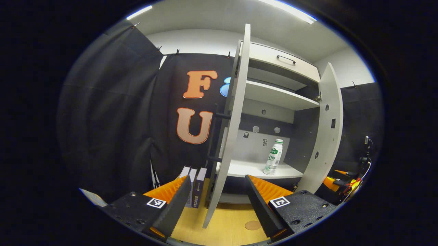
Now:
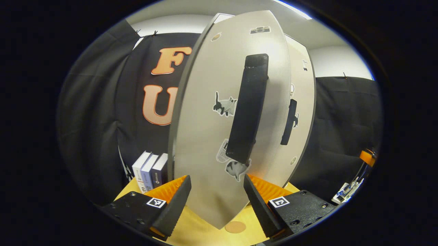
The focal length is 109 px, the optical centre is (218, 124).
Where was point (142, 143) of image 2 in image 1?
[175, 158]
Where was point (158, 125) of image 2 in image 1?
[192, 144]
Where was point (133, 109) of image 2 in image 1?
[166, 127]
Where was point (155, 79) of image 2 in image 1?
[187, 102]
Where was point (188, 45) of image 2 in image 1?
[213, 69]
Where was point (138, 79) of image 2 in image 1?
[169, 100]
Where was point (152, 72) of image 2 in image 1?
[183, 96]
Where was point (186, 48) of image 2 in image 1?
[211, 71]
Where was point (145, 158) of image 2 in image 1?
[187, 171]
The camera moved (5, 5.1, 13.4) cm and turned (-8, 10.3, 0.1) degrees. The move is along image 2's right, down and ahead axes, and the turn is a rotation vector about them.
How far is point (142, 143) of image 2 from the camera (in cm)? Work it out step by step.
Same point in image 1: (175, 158)
Lens distortion: too large to triangulate
Depth: about 66.9 cm
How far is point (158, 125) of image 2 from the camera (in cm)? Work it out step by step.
Same point in image 1: (192, 144)
Lens distortion: too large to triangulate
Depth: about 67.8 cm
